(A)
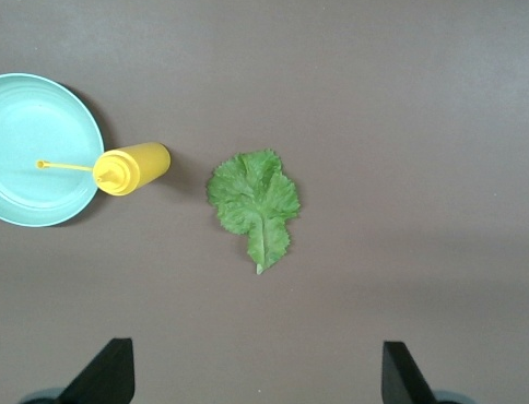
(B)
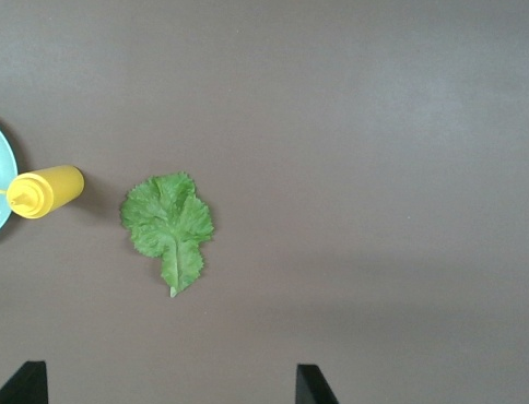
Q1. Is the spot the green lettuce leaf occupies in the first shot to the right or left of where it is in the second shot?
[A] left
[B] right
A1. B

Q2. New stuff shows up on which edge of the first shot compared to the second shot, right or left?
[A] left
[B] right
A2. A

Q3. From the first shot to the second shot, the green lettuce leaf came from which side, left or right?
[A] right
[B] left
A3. A

